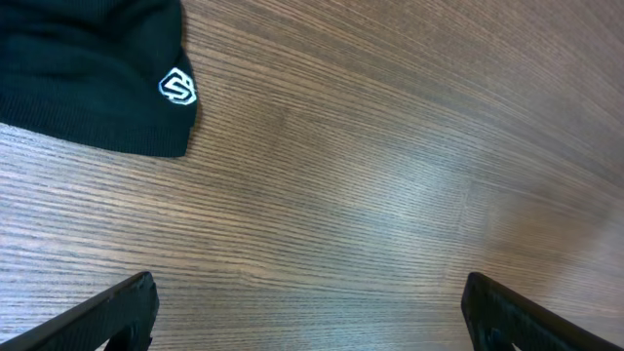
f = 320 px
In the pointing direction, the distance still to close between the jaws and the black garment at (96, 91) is 5.9 centimeters.
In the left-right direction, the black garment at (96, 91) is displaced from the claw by 8.8 centimeters left.
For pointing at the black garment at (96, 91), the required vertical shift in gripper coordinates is up.
